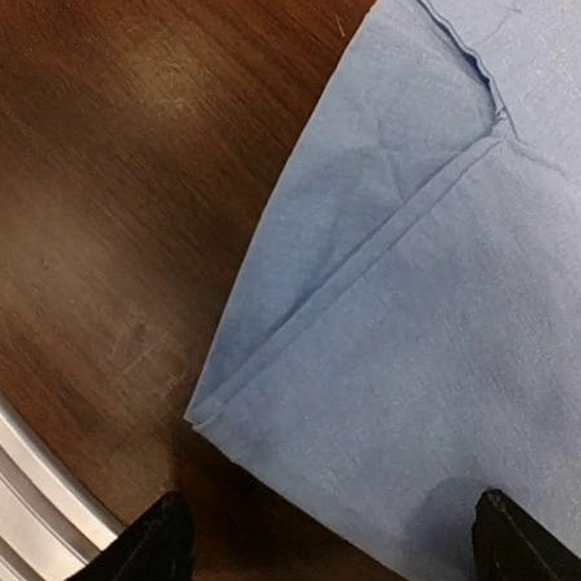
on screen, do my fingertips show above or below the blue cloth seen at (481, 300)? below
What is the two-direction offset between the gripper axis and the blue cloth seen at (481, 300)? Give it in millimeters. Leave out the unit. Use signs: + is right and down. (39, -40)
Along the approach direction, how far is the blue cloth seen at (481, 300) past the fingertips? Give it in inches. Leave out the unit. 1.4
